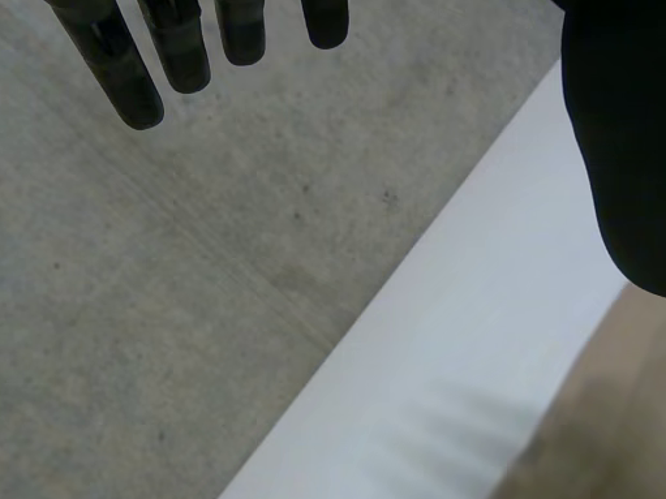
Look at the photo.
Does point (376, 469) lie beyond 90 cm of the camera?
no
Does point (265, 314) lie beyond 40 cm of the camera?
yes
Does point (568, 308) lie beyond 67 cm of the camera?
no
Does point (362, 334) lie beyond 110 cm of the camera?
no
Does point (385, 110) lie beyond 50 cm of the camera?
yes
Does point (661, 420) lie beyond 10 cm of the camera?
yes
